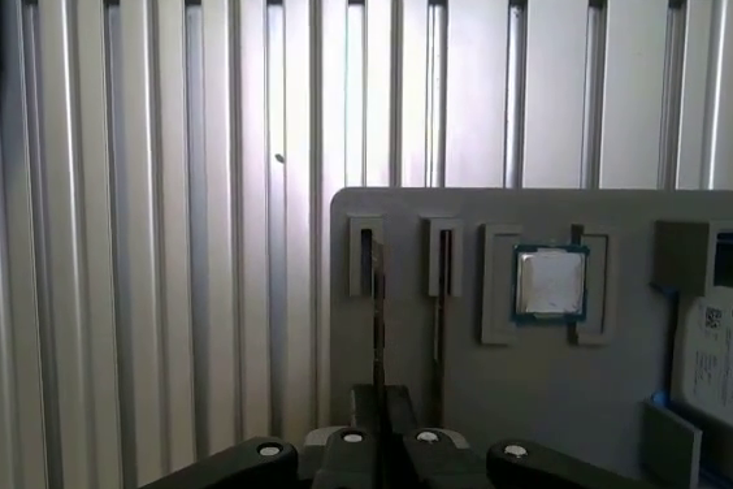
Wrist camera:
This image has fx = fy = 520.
To touch the processor chip at 552,284 and then the hard drive, should the gripper travel to the left or right?
[A] right
[B] left
[A]
To decrease the gap between the hard drive and the processor chip at 552,284 by moving only the hard drive, do I sweep it right or left in the image?
[A] left
[B] right
[A]
Which side edge of the frame is the grey holder at 536,398 farthest from: right or left?
[A] right
[B] left
[B]
